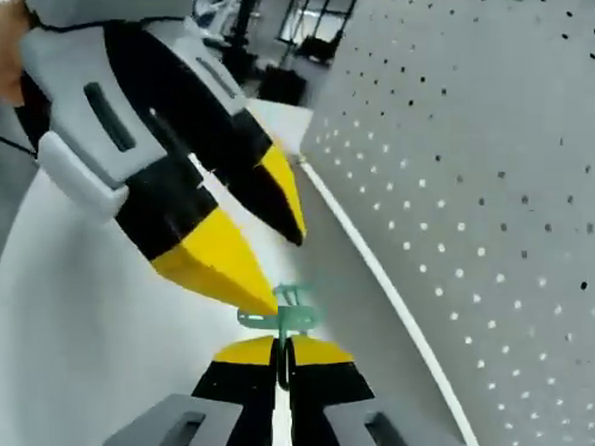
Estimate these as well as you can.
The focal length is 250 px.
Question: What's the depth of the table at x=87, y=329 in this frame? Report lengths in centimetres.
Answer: 11.1cm, roughly.

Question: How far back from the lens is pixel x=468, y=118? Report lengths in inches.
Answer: Close to 5.9in.

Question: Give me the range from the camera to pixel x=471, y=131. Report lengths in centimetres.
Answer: Somewhere near 15.0cm.

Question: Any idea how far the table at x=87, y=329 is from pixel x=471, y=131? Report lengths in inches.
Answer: Close to 12.0in.

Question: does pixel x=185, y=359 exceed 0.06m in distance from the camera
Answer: yes

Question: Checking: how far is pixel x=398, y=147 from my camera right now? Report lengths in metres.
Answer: About 0.214m from the camera.

